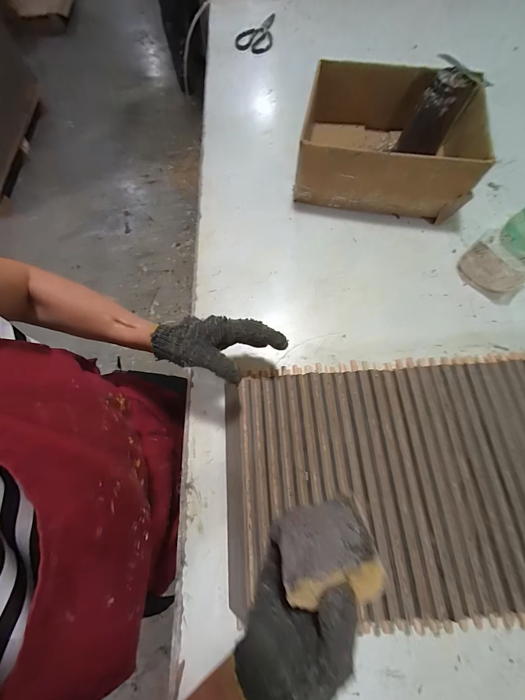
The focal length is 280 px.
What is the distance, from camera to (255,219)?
57.9 cm

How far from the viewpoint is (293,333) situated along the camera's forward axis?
505mm

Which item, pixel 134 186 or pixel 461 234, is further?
pixel 134 186

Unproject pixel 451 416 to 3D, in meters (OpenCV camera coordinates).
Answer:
(0.262, 0.091, 0.413)

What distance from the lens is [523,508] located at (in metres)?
0.379

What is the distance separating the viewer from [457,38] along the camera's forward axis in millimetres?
777

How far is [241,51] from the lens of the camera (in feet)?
2.402

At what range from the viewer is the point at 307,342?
0.498 m

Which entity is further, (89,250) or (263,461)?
(89,250)

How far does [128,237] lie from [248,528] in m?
1.668

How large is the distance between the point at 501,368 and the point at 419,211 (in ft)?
1.073

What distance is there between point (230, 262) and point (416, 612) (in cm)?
56.3

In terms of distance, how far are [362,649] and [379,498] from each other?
0.599ft

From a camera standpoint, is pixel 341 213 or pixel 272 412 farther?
pixel 341 213

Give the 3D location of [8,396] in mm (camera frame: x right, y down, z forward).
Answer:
(-161, 28, 173)

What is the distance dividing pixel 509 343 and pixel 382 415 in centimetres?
28.4

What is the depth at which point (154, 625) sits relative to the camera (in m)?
1.061

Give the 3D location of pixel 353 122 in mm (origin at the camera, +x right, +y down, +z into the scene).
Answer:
(204, -520, 626)

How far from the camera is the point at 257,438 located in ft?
1.334

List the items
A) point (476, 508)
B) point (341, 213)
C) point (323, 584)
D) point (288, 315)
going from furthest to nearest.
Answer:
point (341, 213)
point (288, 315)
point (476, 508)
point (323, 584)

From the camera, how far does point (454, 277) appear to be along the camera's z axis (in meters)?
0.537

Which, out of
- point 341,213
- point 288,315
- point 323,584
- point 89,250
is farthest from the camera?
point 89,250

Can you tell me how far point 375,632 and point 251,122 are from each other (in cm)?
98.1
